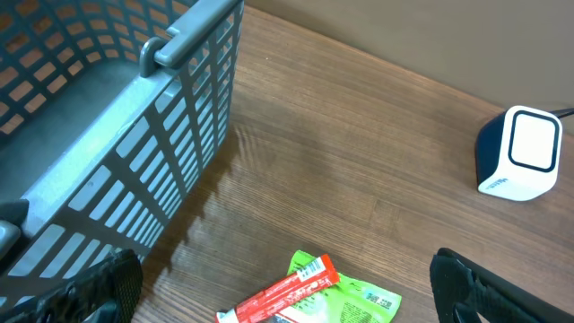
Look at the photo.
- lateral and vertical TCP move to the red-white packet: right: 33 mm and down: 196 mm
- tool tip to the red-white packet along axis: 173 mm
